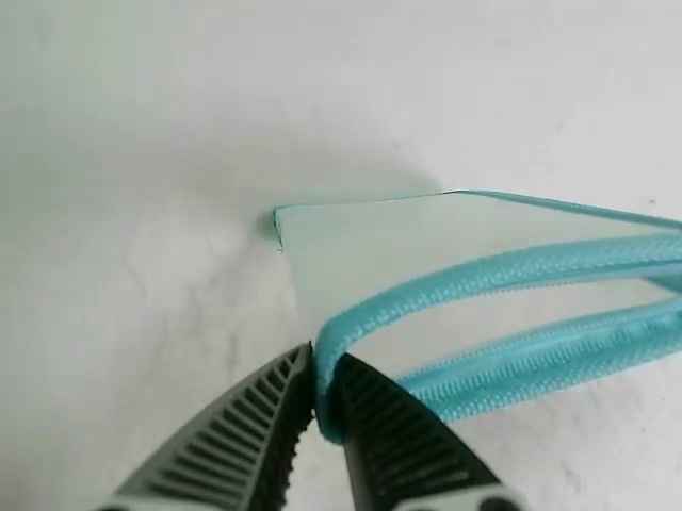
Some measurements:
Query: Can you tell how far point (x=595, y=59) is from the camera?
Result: 36.2 cm
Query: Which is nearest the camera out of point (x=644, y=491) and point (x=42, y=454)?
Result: Point (x=42, y=454)
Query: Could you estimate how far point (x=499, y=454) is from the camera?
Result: 31.1 cm
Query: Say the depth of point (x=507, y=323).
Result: 32.2 cm
